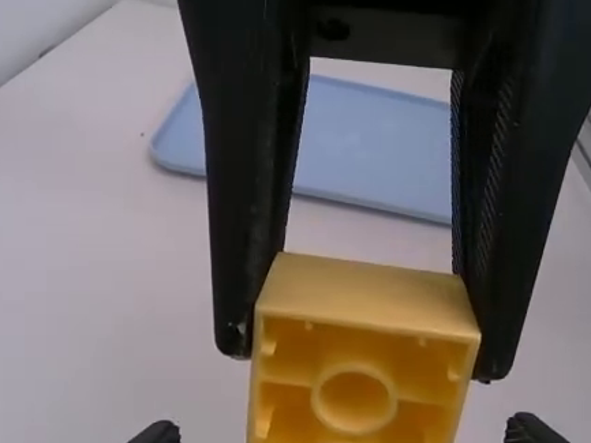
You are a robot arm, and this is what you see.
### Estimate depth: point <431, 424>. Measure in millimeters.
80mm

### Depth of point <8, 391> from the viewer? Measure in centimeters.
31.5cm

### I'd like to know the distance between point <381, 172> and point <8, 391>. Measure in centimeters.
38.5cm

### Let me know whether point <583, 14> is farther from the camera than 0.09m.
no

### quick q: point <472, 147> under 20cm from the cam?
yes

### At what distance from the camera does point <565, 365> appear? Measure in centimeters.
38.8cm

